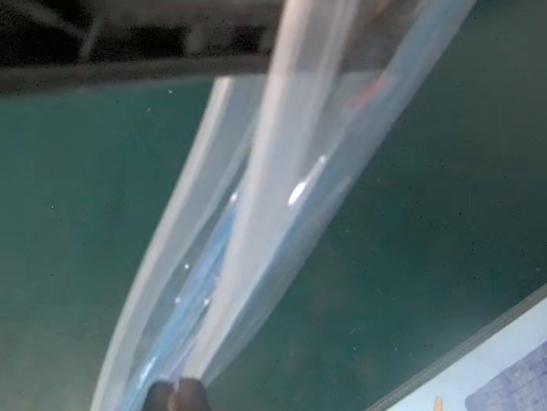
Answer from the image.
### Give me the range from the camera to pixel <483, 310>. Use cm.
roughly 26.1 cm

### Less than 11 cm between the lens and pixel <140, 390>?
no

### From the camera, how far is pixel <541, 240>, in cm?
roughly 26.6 cm

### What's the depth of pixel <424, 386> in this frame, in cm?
roughly 25.3 cm

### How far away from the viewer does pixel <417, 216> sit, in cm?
roughly 26.9 cm

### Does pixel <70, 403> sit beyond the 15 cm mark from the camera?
yes

